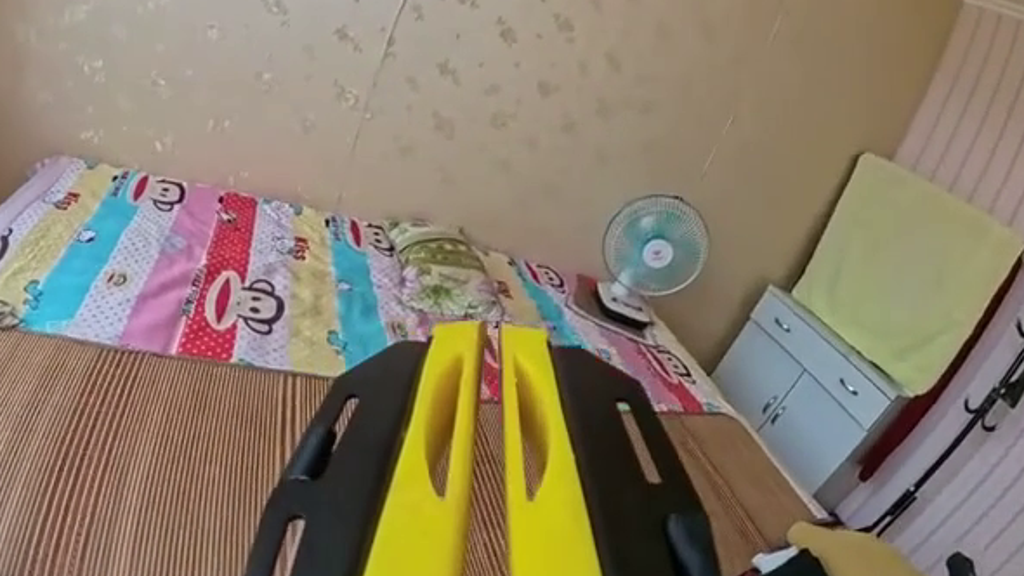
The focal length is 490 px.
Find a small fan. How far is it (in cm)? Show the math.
Position in the image: (655, 248)
Endpoints: (609, 226), (676, 290)
Apparent span = sqrt((676 - 609)^2 + (290 - 226)^2) = 93 px
Real span: about 36.7 cm
Depth = focal length * real span / apparent span = 490 * 36.7 / 93 = 193.4 cm
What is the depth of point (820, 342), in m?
2.302
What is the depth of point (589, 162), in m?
1.944
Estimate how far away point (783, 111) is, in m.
2.051
